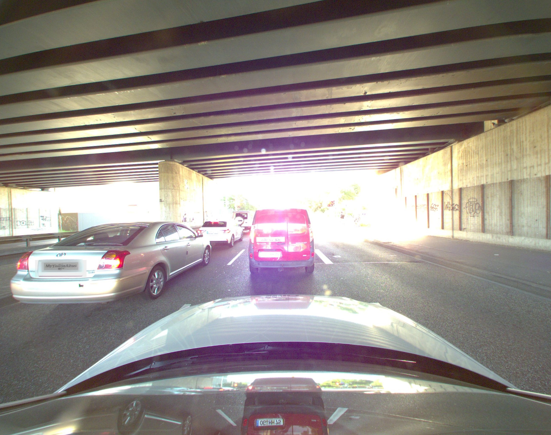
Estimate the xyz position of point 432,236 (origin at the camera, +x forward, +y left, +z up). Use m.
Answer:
(11.33, -8.39, -1.08)

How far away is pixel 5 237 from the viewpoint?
28.9 feet

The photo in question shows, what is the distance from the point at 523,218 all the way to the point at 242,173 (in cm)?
1693

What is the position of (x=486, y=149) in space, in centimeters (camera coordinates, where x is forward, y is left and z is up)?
(846, -852, 271)

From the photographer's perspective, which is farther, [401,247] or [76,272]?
[401,247]

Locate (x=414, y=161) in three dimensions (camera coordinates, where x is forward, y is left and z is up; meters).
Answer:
(13.04, -8.55, 3.41)

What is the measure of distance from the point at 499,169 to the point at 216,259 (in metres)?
11.3

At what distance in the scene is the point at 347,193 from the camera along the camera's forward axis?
70067 mm

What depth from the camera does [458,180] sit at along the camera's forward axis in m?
9.88

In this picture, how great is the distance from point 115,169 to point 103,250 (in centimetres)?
1615

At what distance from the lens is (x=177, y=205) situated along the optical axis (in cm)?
1270

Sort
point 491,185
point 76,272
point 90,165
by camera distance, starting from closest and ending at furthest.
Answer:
point 76,272
point 491,185
point 90,165

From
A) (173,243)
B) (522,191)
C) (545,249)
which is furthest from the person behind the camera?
(522,191)

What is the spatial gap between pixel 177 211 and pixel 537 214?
1594 cm

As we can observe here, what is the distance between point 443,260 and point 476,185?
5217mm

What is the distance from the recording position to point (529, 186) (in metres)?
7.03

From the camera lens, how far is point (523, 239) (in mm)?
7229

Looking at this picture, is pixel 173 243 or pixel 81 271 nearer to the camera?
pixel 81 271

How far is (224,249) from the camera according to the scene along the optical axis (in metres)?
9.64

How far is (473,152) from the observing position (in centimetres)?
908

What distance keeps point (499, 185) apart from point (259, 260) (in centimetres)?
974

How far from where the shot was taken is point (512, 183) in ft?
24.7

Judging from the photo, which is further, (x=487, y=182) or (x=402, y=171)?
(x=402, y=171)
